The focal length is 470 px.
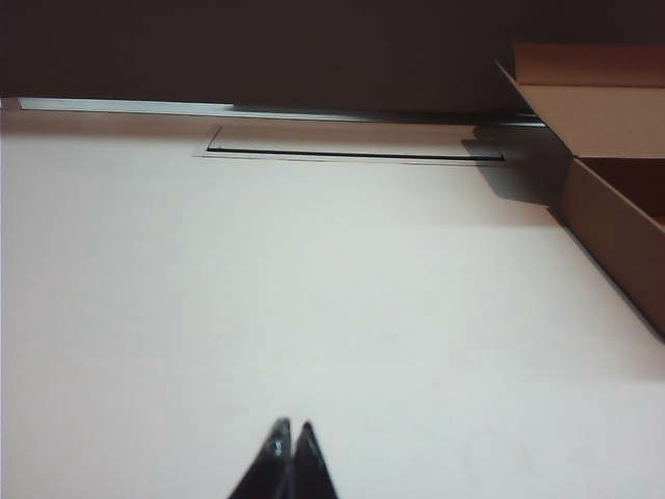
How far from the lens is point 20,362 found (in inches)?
11.58

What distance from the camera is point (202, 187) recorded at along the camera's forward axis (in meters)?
0.505

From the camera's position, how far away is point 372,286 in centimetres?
36.7

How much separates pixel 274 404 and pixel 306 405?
0.059 feet

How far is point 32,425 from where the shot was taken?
0.256 meters

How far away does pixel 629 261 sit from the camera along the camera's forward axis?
363mm

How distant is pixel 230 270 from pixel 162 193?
0.538ft

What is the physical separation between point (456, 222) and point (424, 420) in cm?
23.5

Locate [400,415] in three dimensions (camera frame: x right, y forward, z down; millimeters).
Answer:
(33, 267, 93)

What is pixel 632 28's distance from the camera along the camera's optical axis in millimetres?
620

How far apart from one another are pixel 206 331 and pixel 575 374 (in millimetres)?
240

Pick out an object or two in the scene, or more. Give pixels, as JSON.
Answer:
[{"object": "flat cable hatch", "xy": [352, 146]}]

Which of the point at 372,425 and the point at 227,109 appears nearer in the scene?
the point at 372,425

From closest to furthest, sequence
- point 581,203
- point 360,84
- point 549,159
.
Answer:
point 581,203 < point 549,159 < point 360,84

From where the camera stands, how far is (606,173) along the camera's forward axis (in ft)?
1.487

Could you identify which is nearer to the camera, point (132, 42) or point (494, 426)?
point (494, 426)

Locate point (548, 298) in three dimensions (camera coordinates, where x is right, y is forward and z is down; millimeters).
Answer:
(157, 360, 37)

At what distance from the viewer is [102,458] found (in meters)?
0.241
